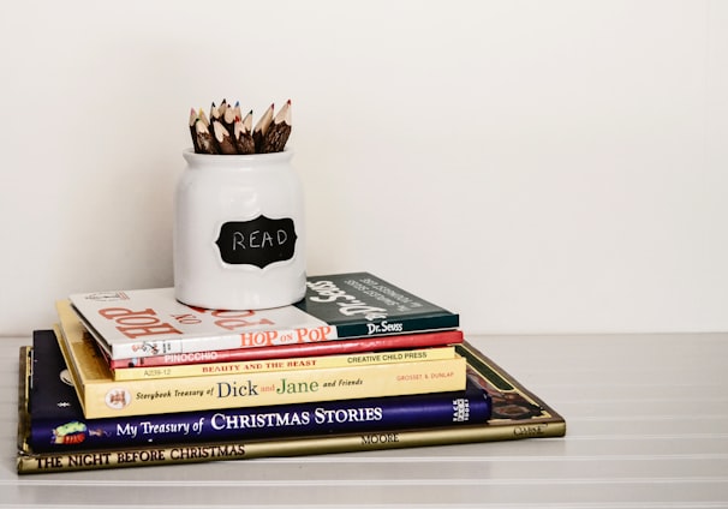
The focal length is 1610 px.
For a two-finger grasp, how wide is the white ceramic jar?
92 mm.
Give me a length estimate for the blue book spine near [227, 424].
295 mm.
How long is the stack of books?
351 mm.
